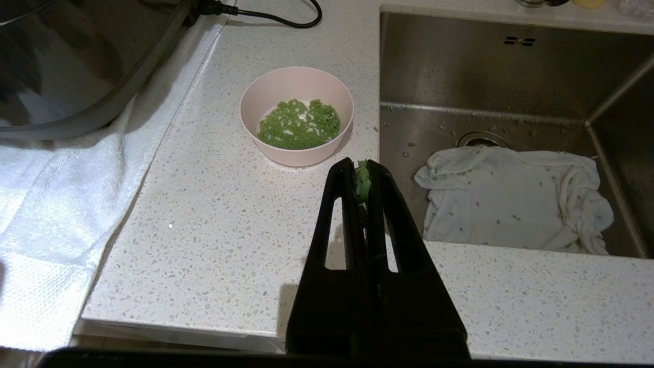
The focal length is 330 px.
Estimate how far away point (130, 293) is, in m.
0.276
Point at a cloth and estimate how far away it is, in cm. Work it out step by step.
Location: (515, 199)
Endpoints: (428, 190), (610, 205)
Apparent span = sqrt((610 - 428)^2 + (205 - 190)^2) = 183 px
True span ≈ 31.1 cm
Distance = focal length * true span / apparent span = 330 * 31.1 / 183 = 56.1 cm
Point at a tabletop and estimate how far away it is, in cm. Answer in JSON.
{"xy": [204, 246], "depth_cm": 30.0}
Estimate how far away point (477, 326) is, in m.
0.270
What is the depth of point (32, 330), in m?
0.259
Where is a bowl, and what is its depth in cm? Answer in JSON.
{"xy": [297, 115], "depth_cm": 37.8}
